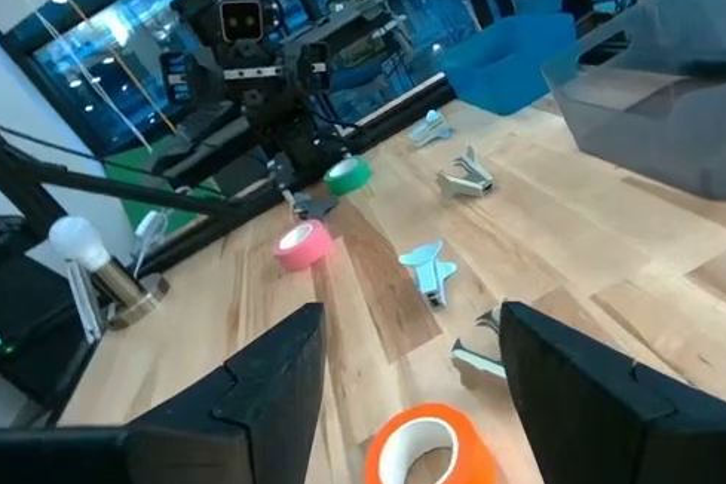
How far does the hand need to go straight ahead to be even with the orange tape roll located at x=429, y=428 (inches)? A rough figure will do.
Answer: 4
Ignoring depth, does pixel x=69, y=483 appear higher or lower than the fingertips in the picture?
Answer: Lower
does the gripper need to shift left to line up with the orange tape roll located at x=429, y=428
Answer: No
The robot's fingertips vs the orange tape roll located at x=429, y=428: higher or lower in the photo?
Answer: Higher
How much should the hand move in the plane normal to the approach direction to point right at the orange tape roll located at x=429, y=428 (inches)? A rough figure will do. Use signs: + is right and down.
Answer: [1, 5]
